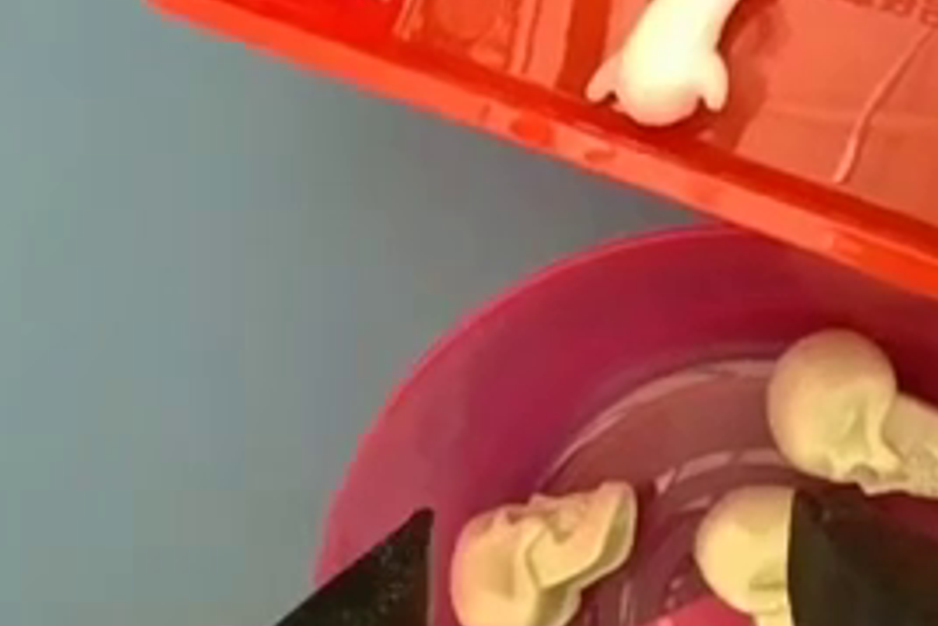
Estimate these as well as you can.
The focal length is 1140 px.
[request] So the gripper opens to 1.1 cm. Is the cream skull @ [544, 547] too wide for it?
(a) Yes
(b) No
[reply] a
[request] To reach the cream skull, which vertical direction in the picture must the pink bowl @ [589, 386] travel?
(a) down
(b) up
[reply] a
